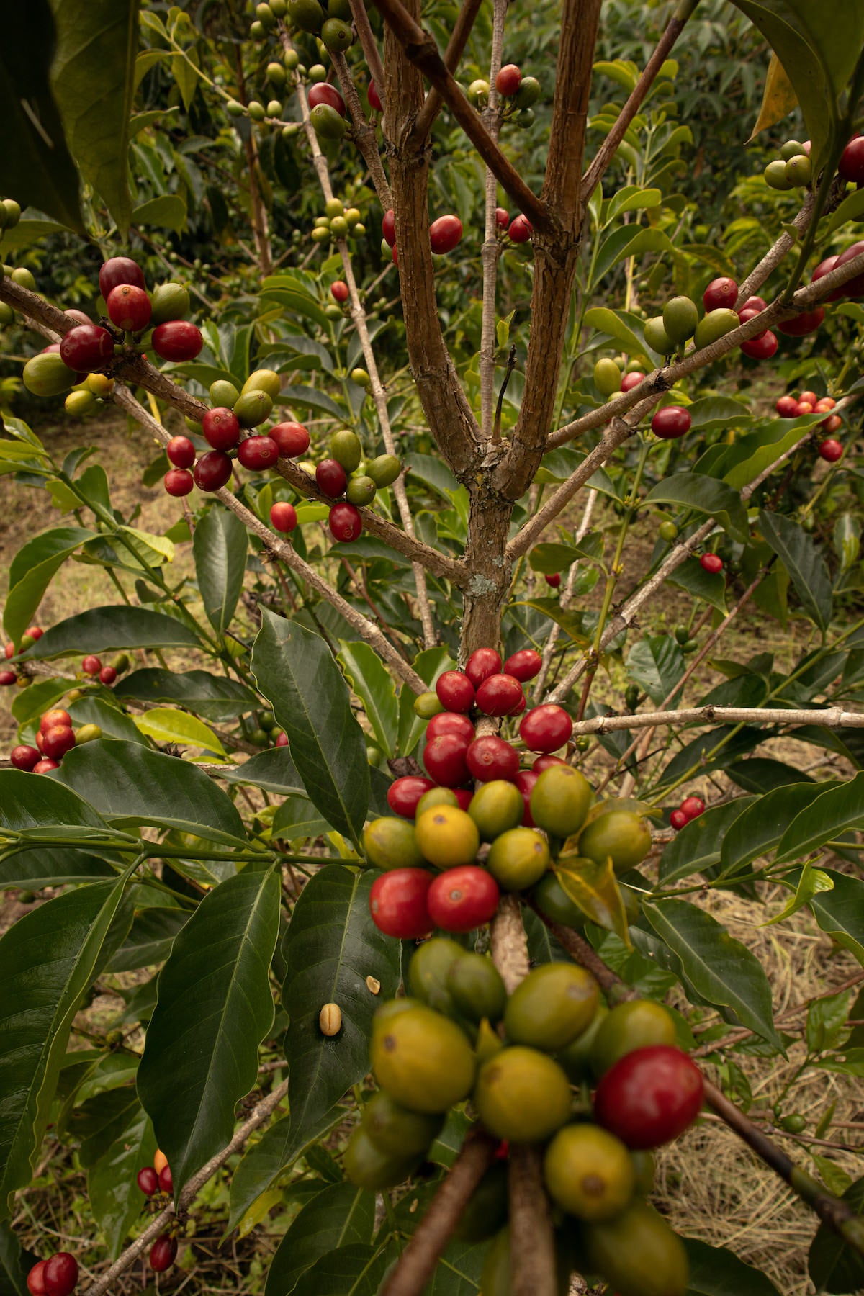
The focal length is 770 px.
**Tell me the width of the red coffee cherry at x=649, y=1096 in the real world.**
14 millimeters

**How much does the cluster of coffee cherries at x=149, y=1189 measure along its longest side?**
46 millimeters

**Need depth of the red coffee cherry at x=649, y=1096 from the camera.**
100 millimeters

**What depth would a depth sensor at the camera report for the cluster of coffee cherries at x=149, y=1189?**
288 millimeters

